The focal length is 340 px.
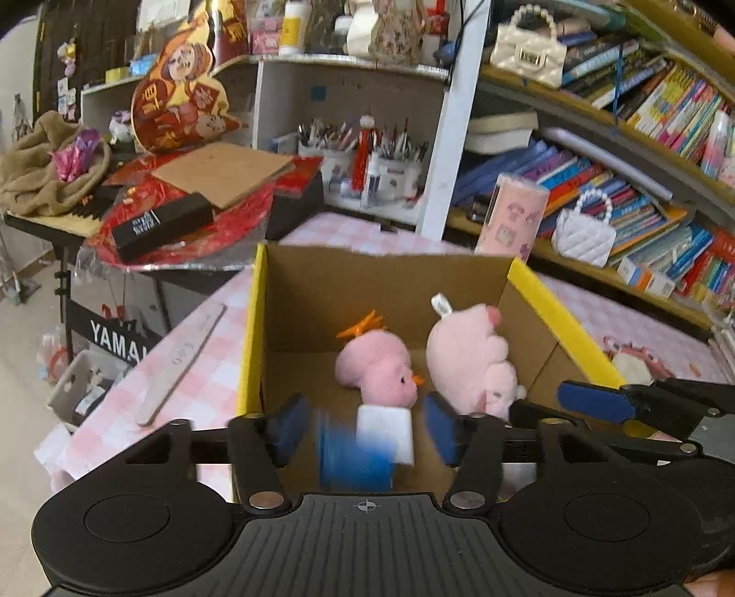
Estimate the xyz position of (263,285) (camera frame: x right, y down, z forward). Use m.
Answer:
(-0.077, -0.023, 0.243)

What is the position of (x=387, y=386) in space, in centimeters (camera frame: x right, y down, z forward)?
(1.4, 5.4, 26.6)

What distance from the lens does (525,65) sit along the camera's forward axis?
0.395 metres

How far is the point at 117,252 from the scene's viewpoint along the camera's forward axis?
38.1cm

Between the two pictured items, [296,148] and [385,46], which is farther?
[296,148]

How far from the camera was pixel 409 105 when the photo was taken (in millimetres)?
730

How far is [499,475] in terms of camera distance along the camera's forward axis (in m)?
0.068

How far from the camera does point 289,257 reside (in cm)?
26.6

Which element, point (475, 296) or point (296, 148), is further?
point (296, 148)

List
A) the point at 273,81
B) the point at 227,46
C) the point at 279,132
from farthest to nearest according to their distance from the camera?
the point at 279,132 > the point at 273,81 > the point at 227,46

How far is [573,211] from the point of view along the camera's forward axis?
0.532 metres

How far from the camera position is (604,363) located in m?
0.203

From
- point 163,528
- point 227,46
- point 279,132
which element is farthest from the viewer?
point 279,132

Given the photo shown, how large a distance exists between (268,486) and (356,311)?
0.245 metres

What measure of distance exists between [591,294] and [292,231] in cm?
56.6

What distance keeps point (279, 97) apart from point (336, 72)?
195mm

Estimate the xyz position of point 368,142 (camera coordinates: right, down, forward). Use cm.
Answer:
(-0.1, -30.7, 54.7)

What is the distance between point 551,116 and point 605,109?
117 mm

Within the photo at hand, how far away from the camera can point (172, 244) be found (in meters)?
0.426

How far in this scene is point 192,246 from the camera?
1.402 feet

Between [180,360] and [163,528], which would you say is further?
[180,360]

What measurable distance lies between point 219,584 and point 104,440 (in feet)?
0.883
